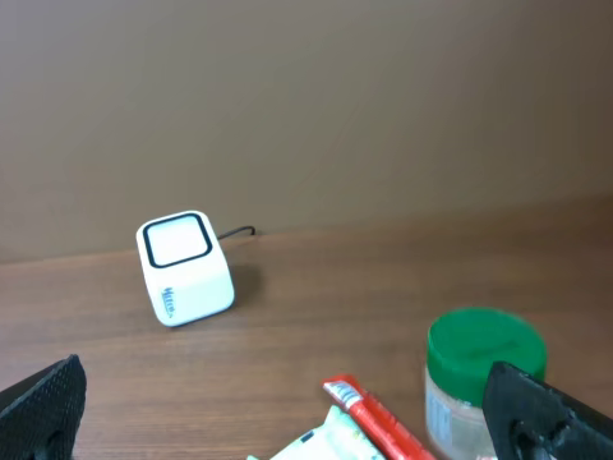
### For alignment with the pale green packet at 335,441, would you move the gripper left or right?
Right, judging by the image.

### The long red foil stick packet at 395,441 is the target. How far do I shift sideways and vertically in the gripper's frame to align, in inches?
The sideways and vertical offset from the gripper's axis to the long red foil stick packet at 395,441 is 2.8 in to the right and 6.5 in down.

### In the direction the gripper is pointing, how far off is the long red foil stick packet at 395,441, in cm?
That'd be 11.4 cm.

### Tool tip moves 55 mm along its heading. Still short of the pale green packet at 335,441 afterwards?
yes

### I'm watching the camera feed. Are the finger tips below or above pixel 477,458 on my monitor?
In the photo, the finger tips are above pixel 477,458.

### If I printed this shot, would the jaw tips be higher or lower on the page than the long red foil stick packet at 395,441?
In the shot, the jaw tips appear higher than the long red foil stick packet at 395,441.

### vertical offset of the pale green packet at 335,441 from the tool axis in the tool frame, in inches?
The up/down move of the end effector in its own frame that lines it up with the pale green packet at 335,441 is 6.1 in down.

